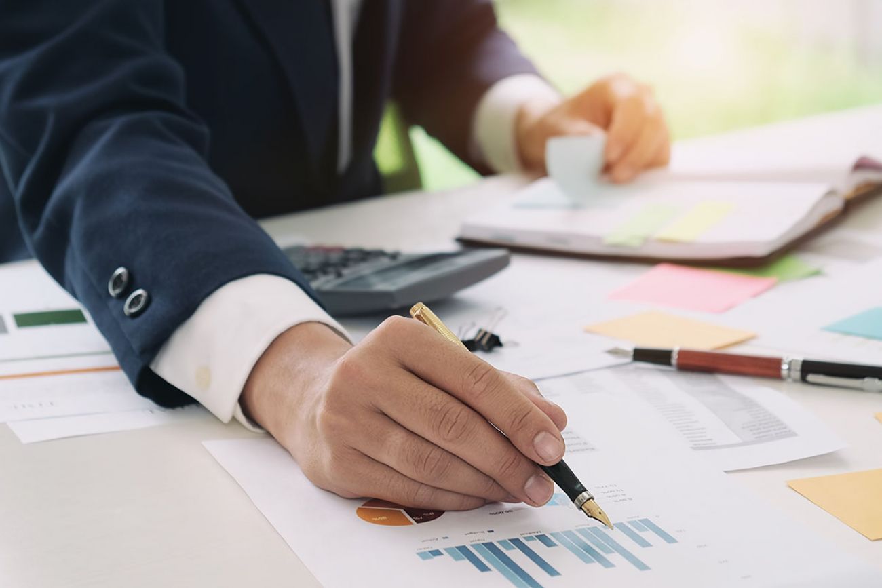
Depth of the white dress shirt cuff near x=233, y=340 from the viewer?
That's 83.2 centimetres.
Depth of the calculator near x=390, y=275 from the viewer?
That's 99.4 centimetres.
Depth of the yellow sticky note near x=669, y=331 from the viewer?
That's 94.5 centimetres.
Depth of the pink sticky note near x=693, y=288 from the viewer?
That's 103.0 centimetres.
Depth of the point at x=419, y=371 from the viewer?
That's 72.9 centimetres.
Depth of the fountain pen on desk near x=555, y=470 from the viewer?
That's 71.5 centimetres.
